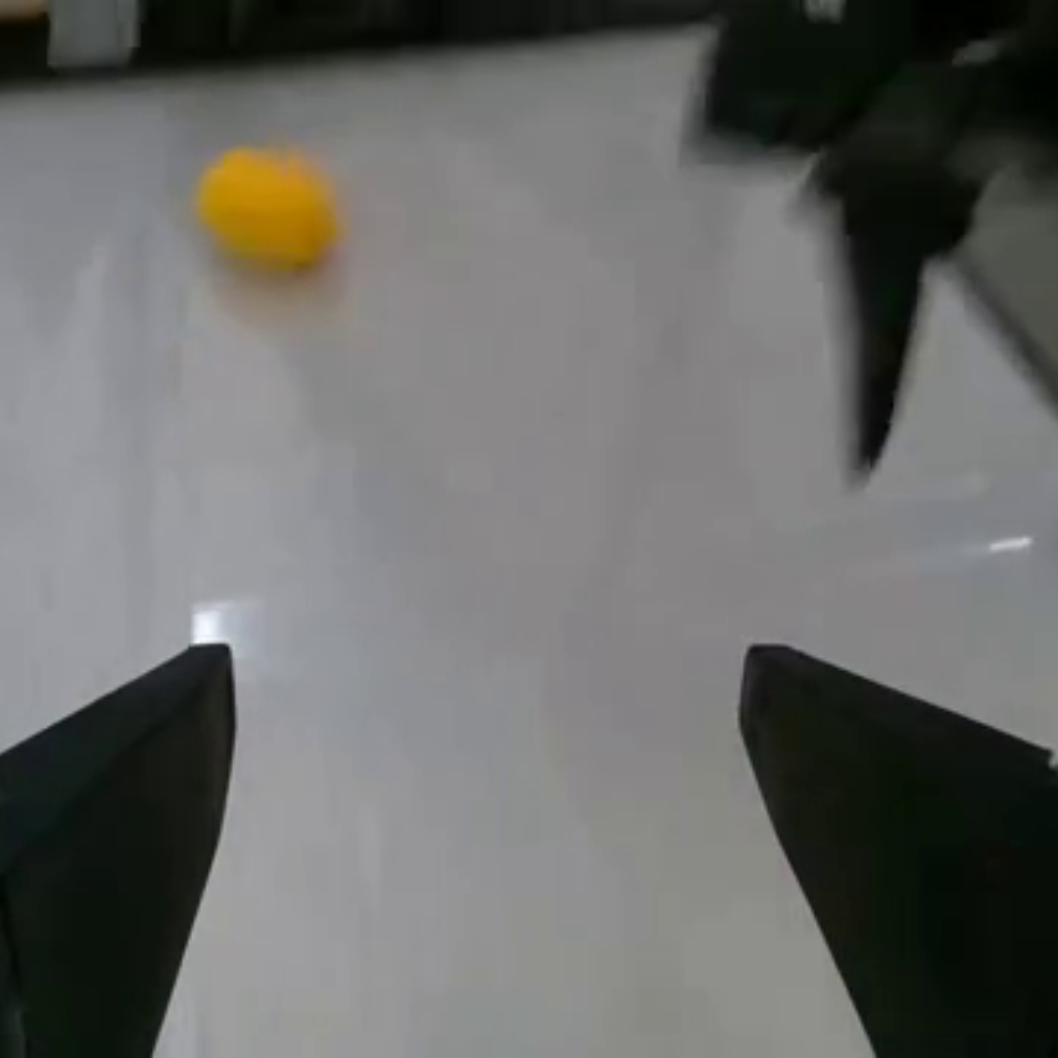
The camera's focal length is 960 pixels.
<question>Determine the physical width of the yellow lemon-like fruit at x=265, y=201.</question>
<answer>0.064 m</answer>
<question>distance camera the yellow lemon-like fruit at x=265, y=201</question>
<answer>0.441 m</answer>
